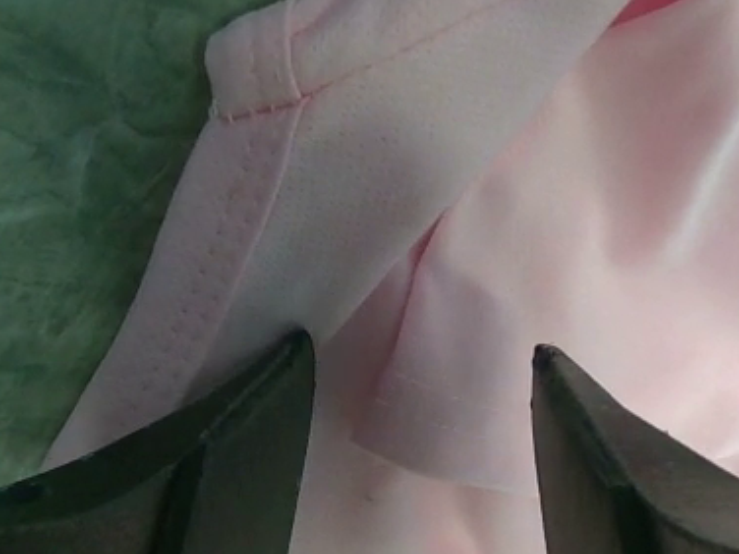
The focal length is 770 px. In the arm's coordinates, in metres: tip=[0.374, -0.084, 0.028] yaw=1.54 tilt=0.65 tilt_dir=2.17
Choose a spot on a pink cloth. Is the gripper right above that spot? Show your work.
Pink cloth: pixel (557, 134)
Spot straight below the gripper: (387, 324)
Error right in the image ~ 0.039 m
Error up in the image ~ 0.035 m
Image right, in the arm's axes = (cos(yaw), sin(yaw)) = (cos(1.54), sin(1.54)) = (0.031, 1.000)
Image up, in the arm's axes = (-sin(yaw), cos(yaw)) = (-1.000, 0.031)
Move = error right * image right + error up * image up = 0.039 * (0.031, 1.000) + 0.035 * (-1.000, 0.031) = (-0.034, 0.040) m
Target = tip + move = (0.374, -0.084) + (-0.034, 0.040) = (0.340, -0.044) m
Distance to move = sqrt((-0.034)**2 + 0.040**2) = 0.052 m
Lined up (within 0.02 m)? 0.052 >= 0.02, so no
